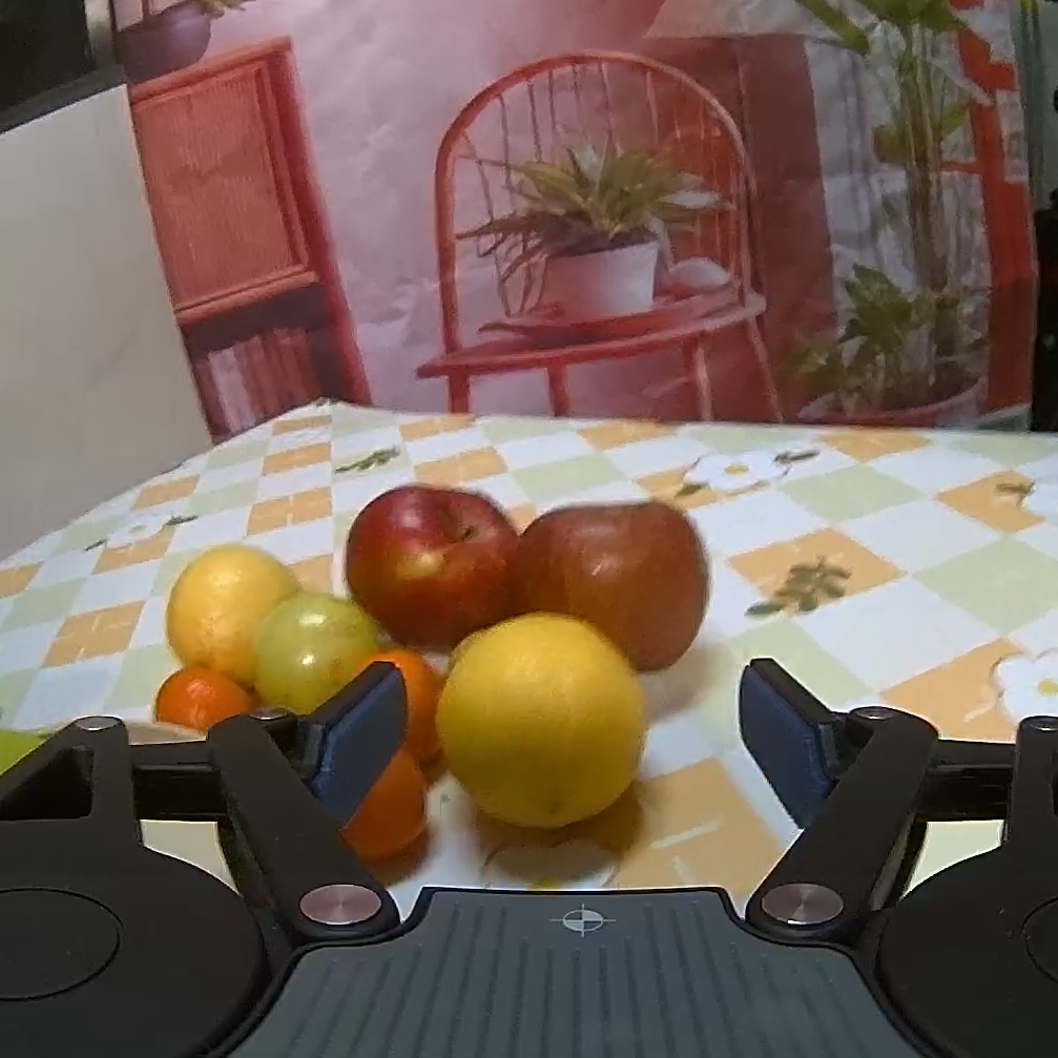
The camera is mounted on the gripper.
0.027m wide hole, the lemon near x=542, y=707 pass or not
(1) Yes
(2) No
2
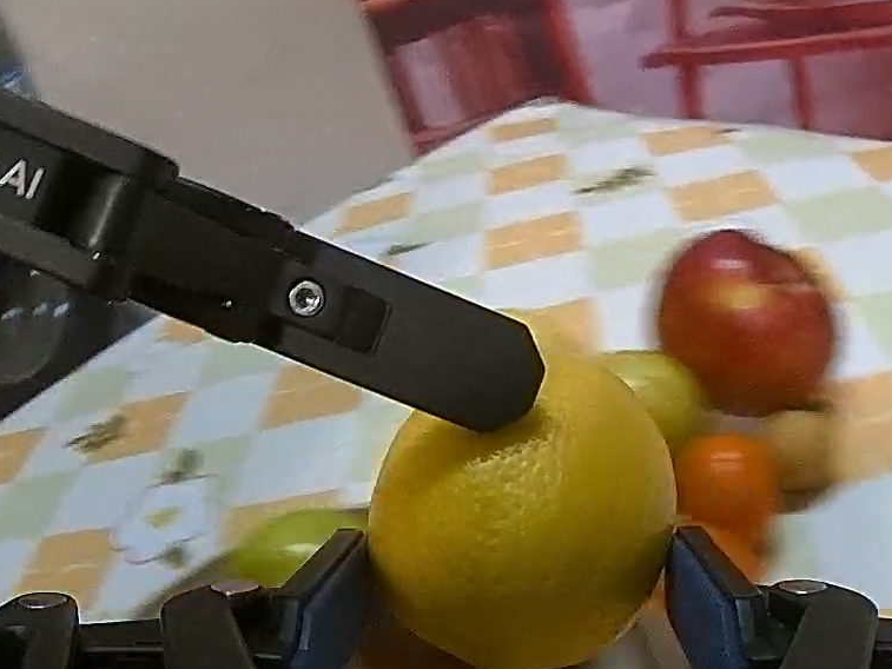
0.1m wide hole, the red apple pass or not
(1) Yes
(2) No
1
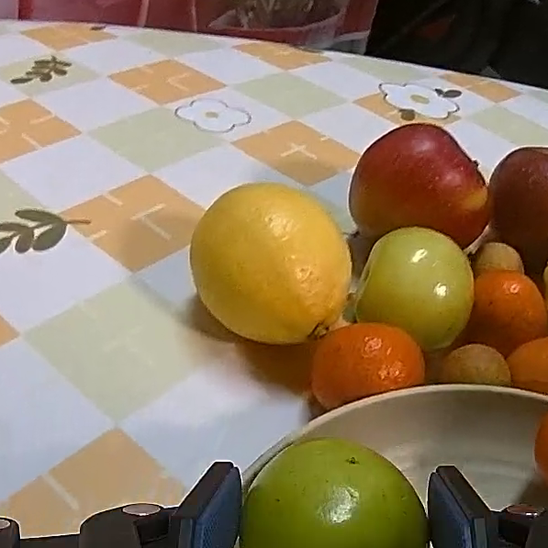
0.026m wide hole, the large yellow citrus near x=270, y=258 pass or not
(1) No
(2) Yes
1
